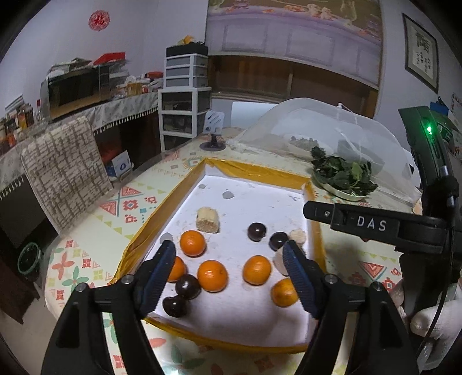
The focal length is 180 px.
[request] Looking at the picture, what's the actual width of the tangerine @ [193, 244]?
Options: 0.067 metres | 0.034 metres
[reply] 0.034 metres
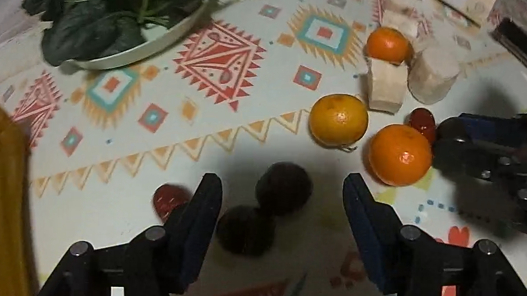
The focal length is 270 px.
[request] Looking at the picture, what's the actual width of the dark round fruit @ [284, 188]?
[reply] 0.025 metres.
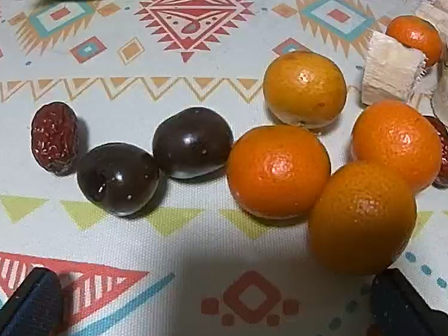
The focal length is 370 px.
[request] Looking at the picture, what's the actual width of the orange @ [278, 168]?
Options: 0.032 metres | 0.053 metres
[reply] 0.032 metres
